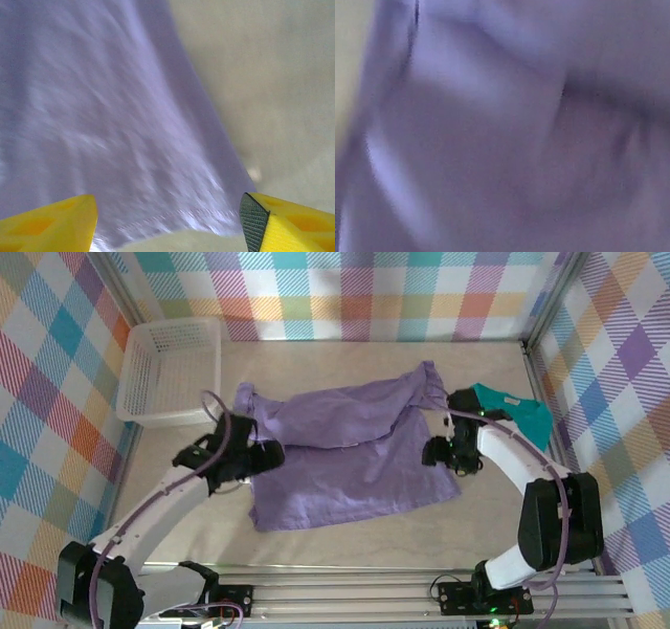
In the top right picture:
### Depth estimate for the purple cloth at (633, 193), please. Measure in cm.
~23.3 cm

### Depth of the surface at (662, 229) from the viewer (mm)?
~234 mm

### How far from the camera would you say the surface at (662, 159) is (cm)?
~24.1 cm

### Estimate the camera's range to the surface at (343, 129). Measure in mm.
~203 mm

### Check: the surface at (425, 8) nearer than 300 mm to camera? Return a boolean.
True

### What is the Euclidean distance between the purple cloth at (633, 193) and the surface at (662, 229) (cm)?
~2.5 cm

